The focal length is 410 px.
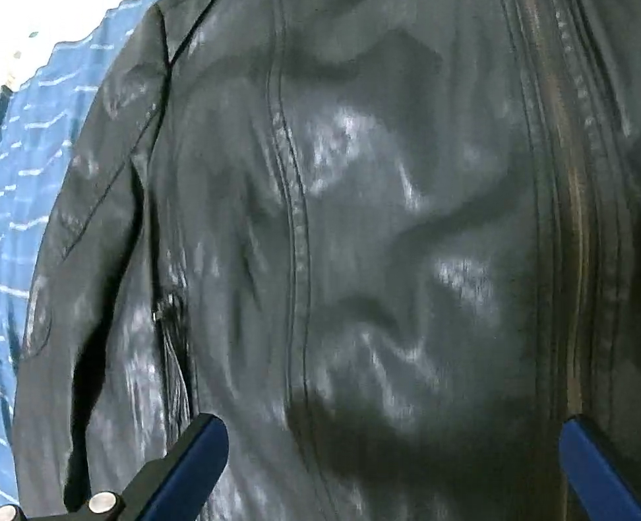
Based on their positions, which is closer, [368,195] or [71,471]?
[368,195]

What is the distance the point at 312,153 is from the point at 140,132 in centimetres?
13.3

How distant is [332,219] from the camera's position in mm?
148

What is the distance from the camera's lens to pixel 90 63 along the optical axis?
1.095 feet

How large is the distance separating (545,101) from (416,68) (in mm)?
53

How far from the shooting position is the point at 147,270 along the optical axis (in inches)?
7.68

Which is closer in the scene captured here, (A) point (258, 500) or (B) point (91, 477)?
(A) point (258, 500)

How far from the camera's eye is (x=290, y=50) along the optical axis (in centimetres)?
18.0

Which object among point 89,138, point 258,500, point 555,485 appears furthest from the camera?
point 89,138

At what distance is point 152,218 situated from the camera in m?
0.20

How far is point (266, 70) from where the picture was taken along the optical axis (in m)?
0.18

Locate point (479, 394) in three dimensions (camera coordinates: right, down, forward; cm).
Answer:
(4.8, 4.1, 11.2)

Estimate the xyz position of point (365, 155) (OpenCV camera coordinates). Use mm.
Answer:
(16, -39, 148)

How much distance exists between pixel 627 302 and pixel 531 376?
0.127 ft

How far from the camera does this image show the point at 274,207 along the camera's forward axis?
0.532 ft

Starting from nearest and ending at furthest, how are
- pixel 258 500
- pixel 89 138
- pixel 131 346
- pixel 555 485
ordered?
pixel 555 485
pixel 258 500
pixel 131 346
pixel 89 138

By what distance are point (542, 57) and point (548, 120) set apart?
0.095 ft

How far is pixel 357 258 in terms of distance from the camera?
0.14 m

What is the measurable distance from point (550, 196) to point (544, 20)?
0.08m

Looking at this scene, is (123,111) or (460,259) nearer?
(460,259)

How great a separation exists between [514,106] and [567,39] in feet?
0.14

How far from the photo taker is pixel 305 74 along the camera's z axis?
6.74 inches

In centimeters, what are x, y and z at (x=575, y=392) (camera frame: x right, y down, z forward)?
(7.5, 3.9, 9.9)
